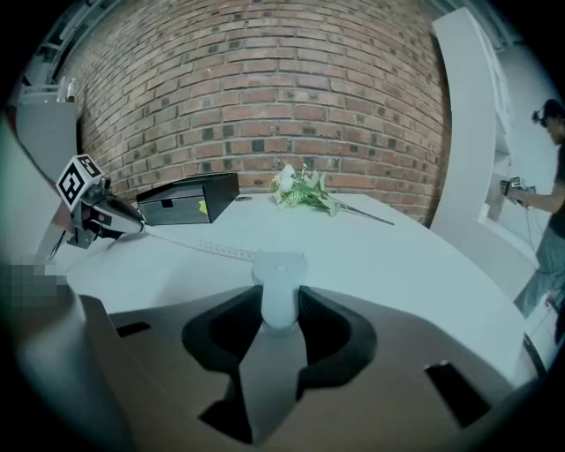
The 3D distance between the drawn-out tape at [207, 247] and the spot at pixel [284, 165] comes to 0.37 m.
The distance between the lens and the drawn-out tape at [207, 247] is 0.19 m.
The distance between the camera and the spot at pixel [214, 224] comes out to 0.26 m.
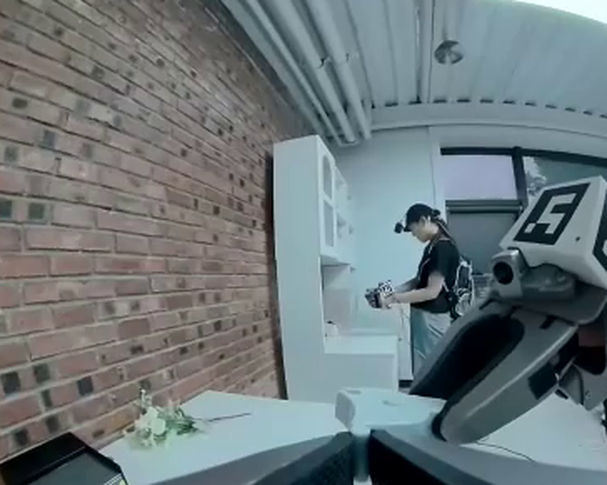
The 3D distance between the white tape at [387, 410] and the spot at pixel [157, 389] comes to 0.82 m.
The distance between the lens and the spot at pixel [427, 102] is 2.32 m.
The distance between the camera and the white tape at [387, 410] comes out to 0.11 m.
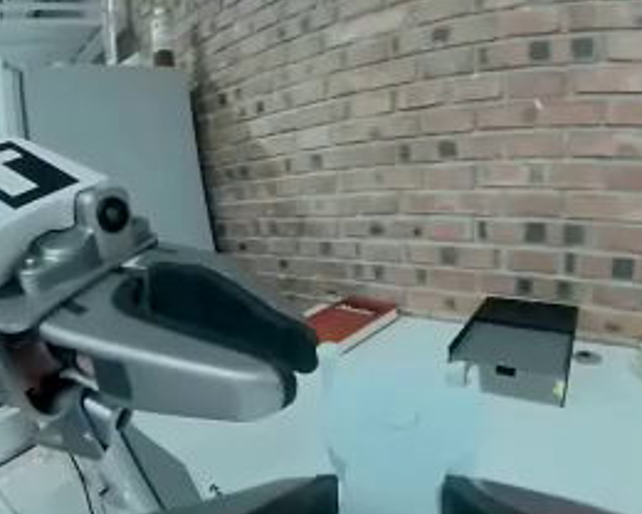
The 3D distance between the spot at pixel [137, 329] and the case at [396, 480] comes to 0.11 m.
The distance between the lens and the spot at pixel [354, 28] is 0.82 m.
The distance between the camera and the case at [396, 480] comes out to 0.09 m.
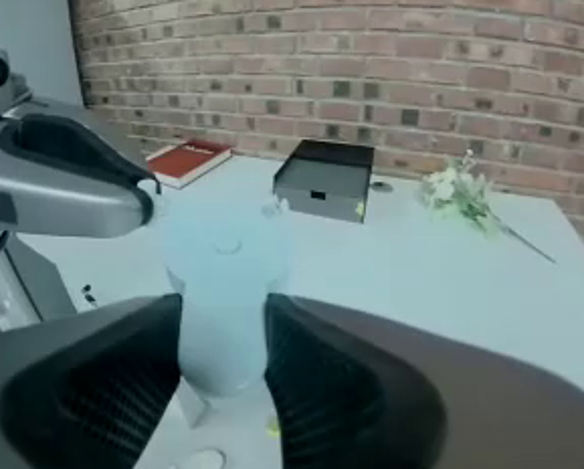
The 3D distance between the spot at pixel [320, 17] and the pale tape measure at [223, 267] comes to 0.75 m.
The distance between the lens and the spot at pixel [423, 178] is 0.81 m.
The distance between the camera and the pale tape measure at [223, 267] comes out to 0.12 m.
